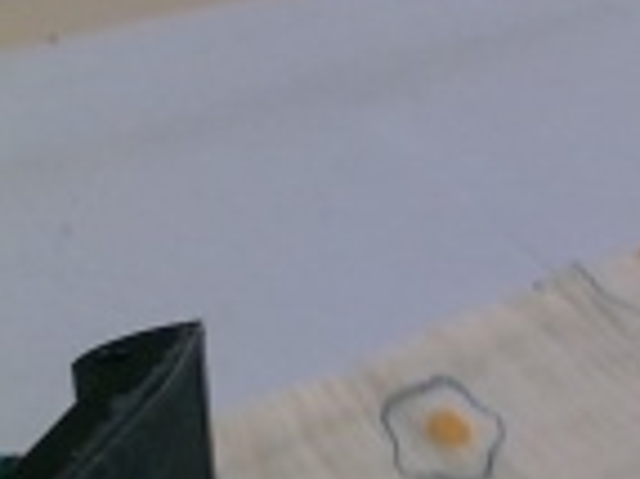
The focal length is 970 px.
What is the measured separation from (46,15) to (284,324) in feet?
0.568

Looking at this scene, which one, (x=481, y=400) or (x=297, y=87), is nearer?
(x=481, y=400)

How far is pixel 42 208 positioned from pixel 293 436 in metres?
0.099

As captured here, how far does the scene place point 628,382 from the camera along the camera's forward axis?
8.94 inches

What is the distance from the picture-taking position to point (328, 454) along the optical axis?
0.675 ft

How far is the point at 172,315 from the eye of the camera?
0.775 feet

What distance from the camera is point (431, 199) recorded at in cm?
27.8

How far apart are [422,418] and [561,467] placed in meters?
0.033

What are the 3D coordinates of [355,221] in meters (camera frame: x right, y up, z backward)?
(0.011, 0.004, -0.268)

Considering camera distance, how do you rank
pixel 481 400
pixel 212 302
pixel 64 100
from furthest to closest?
pixel 64 100 → pixel 212 302 → pixel 481 400

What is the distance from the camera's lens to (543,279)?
25.4 cm

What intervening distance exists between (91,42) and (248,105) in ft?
0.196

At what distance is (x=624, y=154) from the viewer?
0.303 m

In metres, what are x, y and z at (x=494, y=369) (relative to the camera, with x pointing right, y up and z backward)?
(0.042, -0.031, -0.228)

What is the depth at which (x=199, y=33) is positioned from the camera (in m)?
0.339

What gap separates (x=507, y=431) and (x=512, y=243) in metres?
0.068

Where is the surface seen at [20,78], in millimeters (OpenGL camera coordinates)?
(-88, 47, -311)

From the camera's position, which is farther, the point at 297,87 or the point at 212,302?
the point at 297,87

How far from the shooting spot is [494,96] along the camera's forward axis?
1.063 feet

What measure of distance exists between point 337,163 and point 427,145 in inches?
1.18

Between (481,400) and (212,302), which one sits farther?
(212,302)

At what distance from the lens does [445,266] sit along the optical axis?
0.839ft

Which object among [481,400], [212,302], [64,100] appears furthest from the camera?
[64,100]
